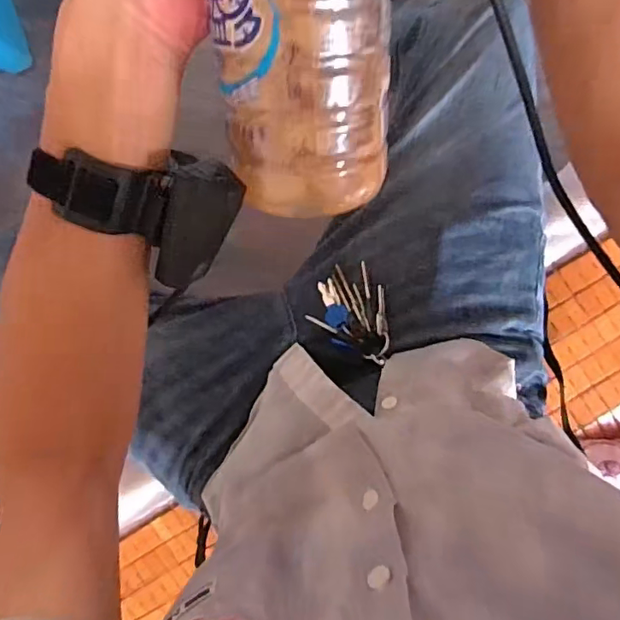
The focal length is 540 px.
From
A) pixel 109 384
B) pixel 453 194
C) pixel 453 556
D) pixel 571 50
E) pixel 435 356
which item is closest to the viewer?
pixel 571 50

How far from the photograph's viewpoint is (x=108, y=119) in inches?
10.37

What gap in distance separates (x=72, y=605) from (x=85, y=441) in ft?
0.265

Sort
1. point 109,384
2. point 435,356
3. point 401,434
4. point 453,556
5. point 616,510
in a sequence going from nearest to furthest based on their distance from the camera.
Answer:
point 616,510 → point 453,556 → point 109,384 → point 401,434 → point 435,356

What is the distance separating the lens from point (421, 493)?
1.077 ft

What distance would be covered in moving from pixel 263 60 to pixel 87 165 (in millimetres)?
99

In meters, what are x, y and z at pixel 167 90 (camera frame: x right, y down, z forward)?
(-0.072, -0.111, 0.272)

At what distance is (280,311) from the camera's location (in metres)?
0.550

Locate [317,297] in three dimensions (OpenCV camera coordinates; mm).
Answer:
(7, -12, 535)

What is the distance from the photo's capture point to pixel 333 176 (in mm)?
281

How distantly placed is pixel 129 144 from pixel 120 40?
0.047 m

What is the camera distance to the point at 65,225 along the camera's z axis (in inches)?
10.76

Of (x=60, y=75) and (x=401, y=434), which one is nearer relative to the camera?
(x=60, y=75)

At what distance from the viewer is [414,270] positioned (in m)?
0.519

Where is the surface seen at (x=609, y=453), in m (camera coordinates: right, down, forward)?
(0.332, 0.158, 0.596)

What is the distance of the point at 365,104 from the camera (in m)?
0.266

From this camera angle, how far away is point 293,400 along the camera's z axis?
0.468 meters

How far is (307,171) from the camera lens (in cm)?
27.9

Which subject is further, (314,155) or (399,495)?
(399,495)

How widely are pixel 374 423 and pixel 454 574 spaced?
4.44 inches

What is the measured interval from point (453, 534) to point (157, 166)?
0.252m

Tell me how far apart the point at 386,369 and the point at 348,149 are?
0.763 feet

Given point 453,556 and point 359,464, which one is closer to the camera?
point 453,556
